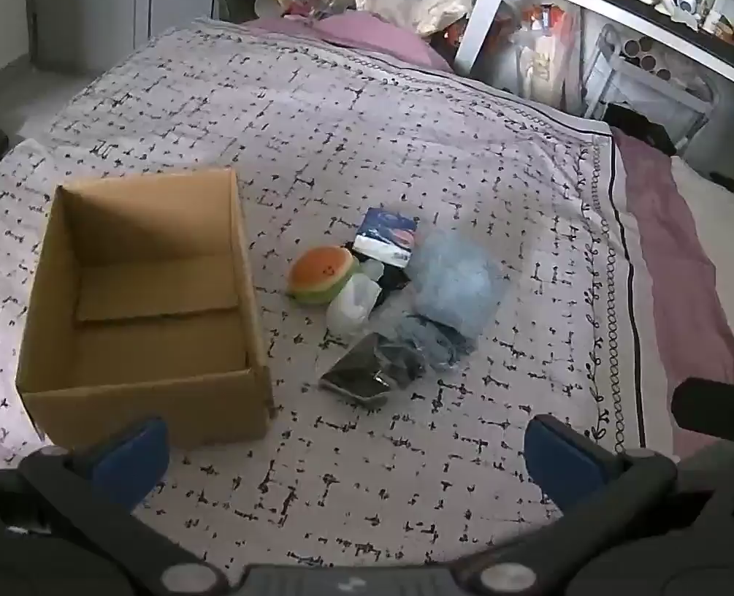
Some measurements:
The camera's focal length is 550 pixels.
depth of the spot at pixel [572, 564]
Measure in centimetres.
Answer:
It's roughly 6.2 cm from the lens.
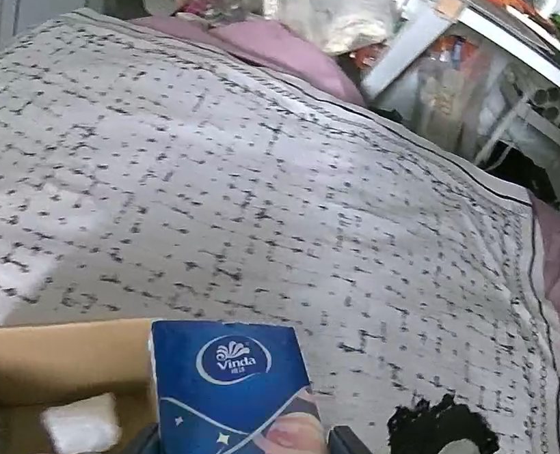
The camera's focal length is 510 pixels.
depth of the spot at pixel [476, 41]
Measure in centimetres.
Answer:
It's roughly 98.9 cm from the lens.
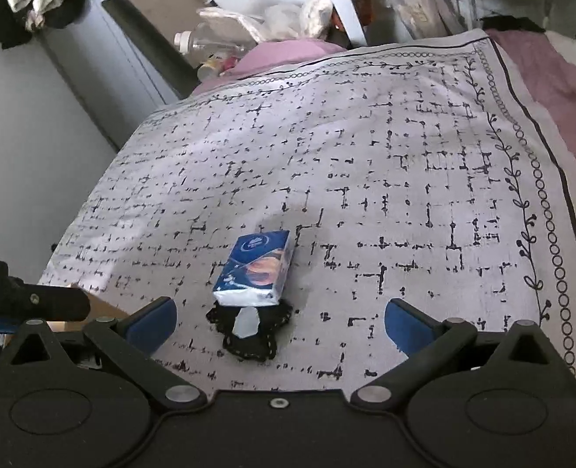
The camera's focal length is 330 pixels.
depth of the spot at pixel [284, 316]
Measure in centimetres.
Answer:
It's roughly 23.9 cm from the lens.
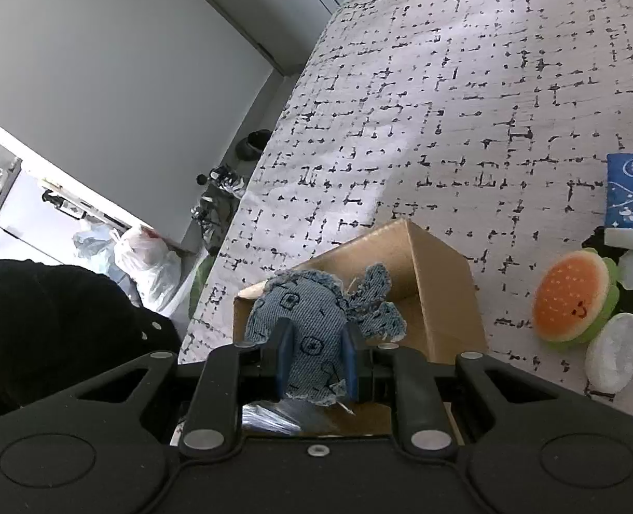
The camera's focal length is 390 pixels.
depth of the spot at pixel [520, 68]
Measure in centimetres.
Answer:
It's roughly 31.0 cm from the lens.
